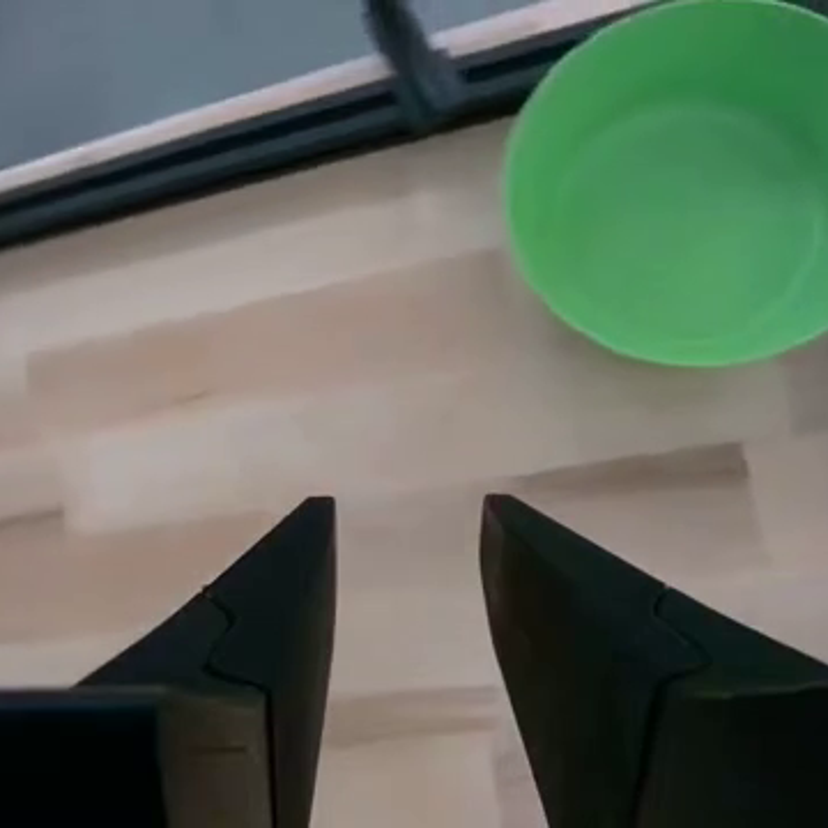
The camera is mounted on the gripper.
### Suppose the photo fades out column by column, beginning on the right. Is the single green bowl at (x=714, y=180) gone before the middle of the picture?
yes

### For a narrow frame that holds only half the photo, right or left, which half should go in so the single green bowl at (x=714, y=180) is excluded?
left

